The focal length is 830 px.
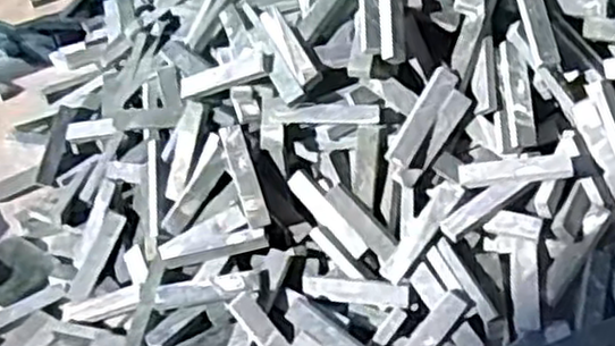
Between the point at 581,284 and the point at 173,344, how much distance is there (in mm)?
232

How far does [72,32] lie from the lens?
721 millimetres

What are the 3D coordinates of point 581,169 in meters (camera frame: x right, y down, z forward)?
(0.158, -0.002, 0.470)

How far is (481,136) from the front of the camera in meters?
0.48

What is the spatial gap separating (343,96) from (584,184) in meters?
0.15

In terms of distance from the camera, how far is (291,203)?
494 mm

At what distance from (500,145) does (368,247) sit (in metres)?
0.10

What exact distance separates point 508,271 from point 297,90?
15.9 cm

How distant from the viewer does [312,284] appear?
0.48 metres

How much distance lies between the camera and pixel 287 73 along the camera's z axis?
0.47 metres

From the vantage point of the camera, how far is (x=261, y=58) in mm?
477

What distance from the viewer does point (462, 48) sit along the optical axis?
47.4cm

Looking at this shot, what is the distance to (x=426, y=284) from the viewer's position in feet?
1.52

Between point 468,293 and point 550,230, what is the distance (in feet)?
0.19

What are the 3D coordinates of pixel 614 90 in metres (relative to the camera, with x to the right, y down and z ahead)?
(0.180, -0.048, 0.475)

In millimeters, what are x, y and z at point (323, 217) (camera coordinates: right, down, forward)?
(10, 26, 491)

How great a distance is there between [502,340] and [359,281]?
8.7 cm

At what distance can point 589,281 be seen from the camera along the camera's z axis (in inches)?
17.89
